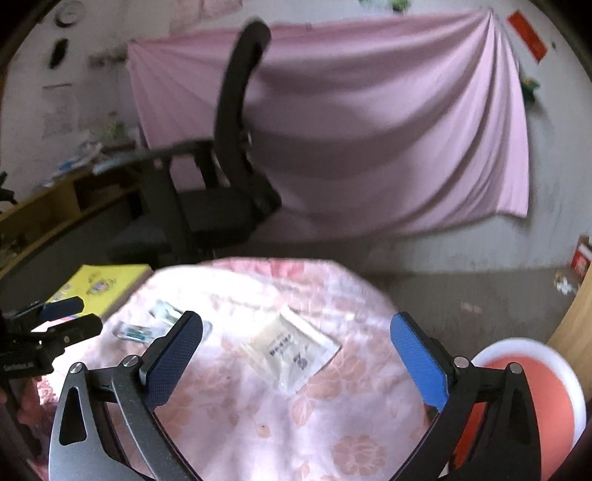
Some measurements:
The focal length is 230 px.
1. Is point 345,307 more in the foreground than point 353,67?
Yes
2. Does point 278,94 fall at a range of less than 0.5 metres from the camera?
No
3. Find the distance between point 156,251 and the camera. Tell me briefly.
The depth is 0.455 metres.
